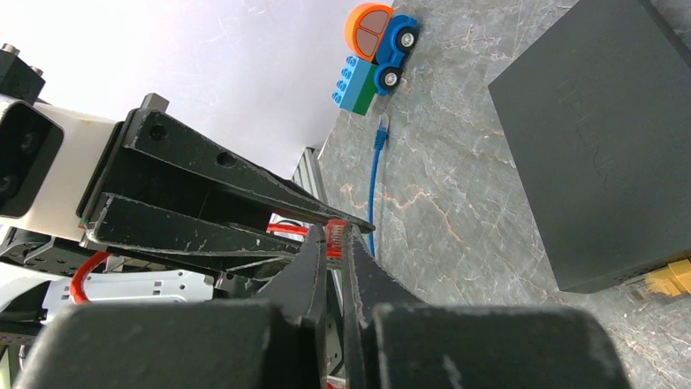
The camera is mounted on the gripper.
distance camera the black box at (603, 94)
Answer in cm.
About 20.8cm.
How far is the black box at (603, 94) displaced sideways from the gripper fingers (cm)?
Right: 14.6cm.
